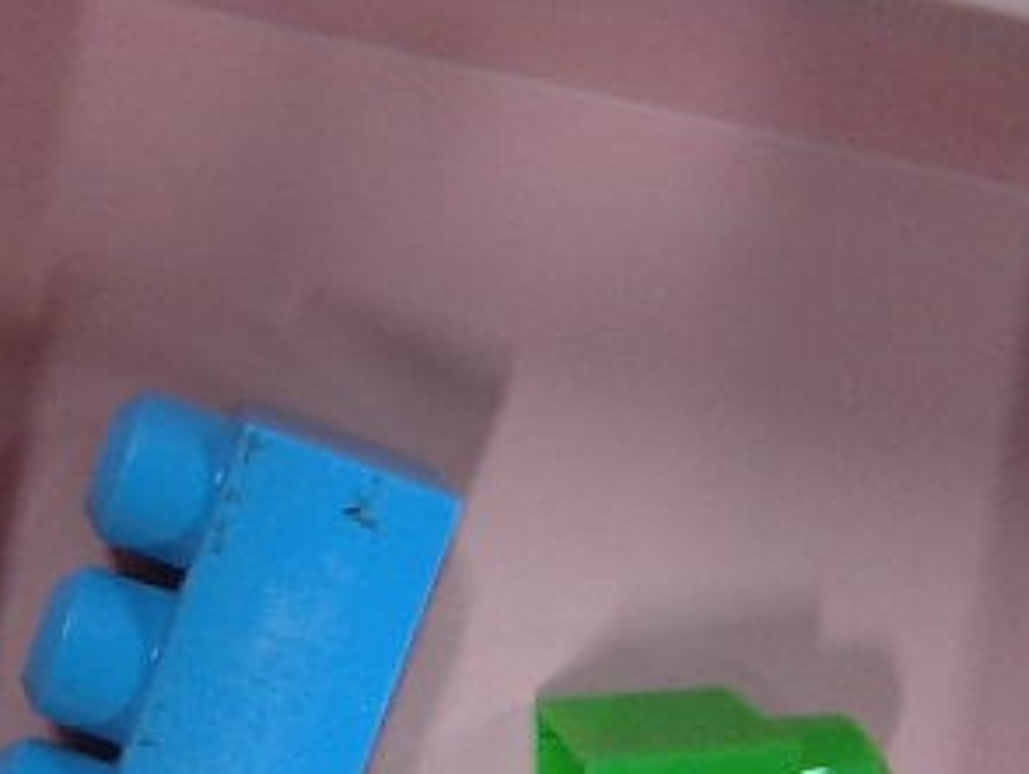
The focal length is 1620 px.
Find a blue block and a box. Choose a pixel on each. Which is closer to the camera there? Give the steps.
Blue block: pixel (232, 691), depth: about 27.7 cm
Box: pixel (887, 341), depth: about 31.9 cm
Comparison: 27.7 < 31.9
Answer: blue block
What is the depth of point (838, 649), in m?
0.33
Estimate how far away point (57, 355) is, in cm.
30.8
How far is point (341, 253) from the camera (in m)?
0.31
